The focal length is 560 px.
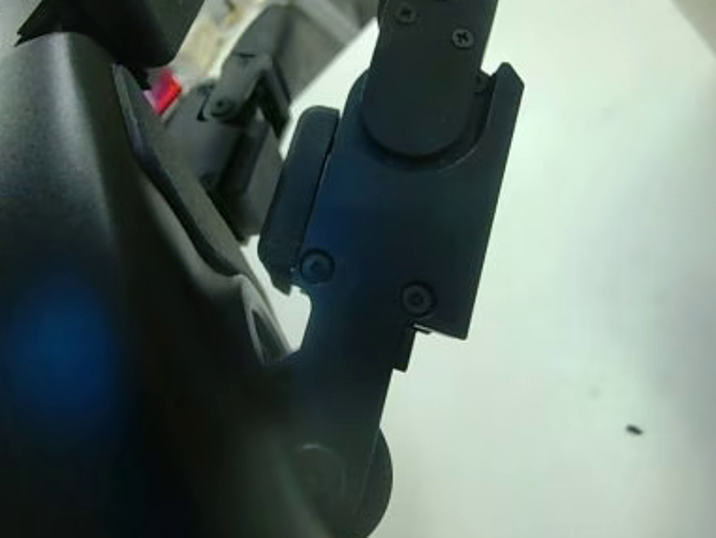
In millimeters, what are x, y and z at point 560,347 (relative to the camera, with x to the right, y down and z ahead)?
(72, 27, 219)

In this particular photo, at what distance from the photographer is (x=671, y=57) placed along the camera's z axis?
0.824ft

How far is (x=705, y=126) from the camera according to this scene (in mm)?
220

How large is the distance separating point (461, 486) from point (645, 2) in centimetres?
24.5

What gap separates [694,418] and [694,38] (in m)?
0.164

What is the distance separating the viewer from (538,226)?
0.850 ft

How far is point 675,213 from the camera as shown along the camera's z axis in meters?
0.212

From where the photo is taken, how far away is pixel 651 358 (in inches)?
7.59

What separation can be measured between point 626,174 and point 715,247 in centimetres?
5.3

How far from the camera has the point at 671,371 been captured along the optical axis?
186 millimetres

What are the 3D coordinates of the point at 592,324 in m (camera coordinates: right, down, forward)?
(0.082, 0.018, 0.214)

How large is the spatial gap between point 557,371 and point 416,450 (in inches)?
2.63

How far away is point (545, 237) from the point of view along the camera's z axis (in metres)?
0.252

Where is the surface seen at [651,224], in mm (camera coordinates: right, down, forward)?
(105, -17, 217)

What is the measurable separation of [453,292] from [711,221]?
16.1cm

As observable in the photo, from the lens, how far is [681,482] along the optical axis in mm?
169

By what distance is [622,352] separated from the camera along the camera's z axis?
20.0 cm

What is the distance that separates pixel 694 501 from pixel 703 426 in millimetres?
20
